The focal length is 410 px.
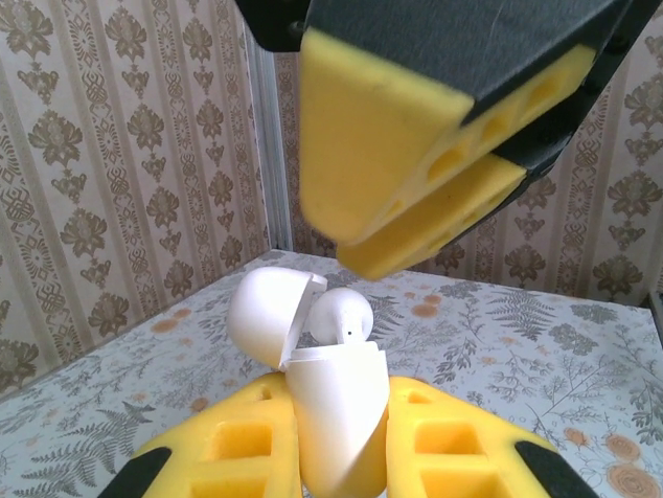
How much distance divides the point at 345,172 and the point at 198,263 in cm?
76.6

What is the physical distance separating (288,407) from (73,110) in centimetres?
64.3

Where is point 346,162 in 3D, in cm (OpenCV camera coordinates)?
(0.3, -1.6, 7.7)

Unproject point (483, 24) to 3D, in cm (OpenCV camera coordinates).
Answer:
(2.4, -3.6, 6.4)

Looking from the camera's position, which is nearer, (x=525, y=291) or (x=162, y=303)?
(x=525, y=291)

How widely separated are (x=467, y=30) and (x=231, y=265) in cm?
85.1

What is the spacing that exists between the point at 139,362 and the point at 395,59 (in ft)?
1.94

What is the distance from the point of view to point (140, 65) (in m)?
0.64

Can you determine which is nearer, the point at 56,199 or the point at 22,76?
the point at 22,76

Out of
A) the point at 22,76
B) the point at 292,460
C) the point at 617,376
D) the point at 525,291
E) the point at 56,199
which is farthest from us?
the point at 525,291

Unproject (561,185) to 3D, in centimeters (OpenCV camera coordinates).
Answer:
(37.4, -10.3, 65.5)

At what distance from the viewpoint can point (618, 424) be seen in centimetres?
40.5

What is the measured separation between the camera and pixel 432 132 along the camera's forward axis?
65 mm

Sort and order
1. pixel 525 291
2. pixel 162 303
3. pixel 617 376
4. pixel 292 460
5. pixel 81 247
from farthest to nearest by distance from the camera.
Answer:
pixel 162 303 → pixel 525 291 → pixel 81 247 → pixel 617 376 → pixel 292 460

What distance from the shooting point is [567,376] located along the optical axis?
47.6cm

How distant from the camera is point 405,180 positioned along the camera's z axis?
7.2 centimetres

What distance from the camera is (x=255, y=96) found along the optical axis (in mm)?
863

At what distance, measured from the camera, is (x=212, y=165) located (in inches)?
31.36

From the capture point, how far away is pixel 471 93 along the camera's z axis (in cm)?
6.2

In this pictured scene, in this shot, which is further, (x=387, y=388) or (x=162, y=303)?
(x=162, y=303)

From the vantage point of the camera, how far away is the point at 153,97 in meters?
0.67

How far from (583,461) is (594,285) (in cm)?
40.2
